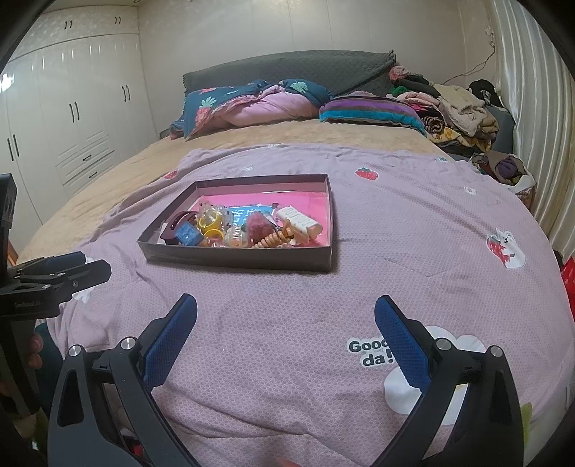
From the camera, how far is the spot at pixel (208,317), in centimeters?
23.5 centimeters
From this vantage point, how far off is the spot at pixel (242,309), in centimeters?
24.2 centimeters
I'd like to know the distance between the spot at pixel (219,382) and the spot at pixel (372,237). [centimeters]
27.8 centimeters
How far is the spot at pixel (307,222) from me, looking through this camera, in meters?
0.293 meters
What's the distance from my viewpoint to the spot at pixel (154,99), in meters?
2.105 meters
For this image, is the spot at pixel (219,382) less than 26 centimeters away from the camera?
yep
